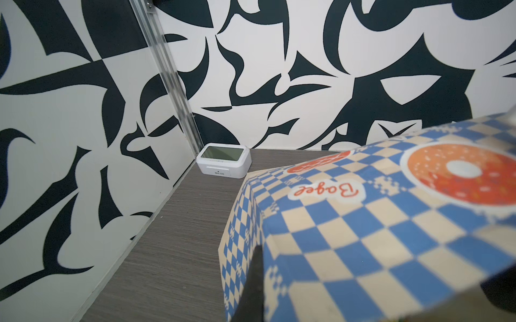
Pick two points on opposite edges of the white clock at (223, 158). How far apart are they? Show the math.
Actual size ~ 8.4 cm
Opposite edges: (222, 176), (225, 144)
Size in the image = sqrt((225 - 222)**2 + (176 - 144)**2) = 32 px
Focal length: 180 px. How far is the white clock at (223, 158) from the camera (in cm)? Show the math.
Depth = focal length * actual size / size in the image = 180 * 8.4 / 32 = 47.2 cm
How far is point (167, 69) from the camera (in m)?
0.49
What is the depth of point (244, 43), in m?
0.44
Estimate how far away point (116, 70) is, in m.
0.38
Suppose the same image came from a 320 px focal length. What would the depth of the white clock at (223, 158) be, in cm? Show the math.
Depth = focal length * actual size / size in the image = 320 * 8.4 / 32 = 84.0 cm
